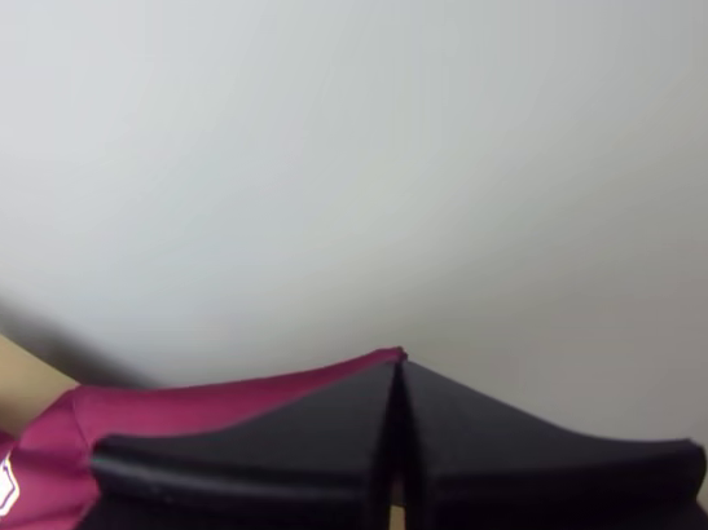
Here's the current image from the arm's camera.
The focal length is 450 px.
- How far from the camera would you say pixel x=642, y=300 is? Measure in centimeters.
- 53.0 cm
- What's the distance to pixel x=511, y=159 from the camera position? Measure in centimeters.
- 45.6 cm
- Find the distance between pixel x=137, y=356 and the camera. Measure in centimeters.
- 63.1 cm
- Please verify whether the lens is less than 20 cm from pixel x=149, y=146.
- no
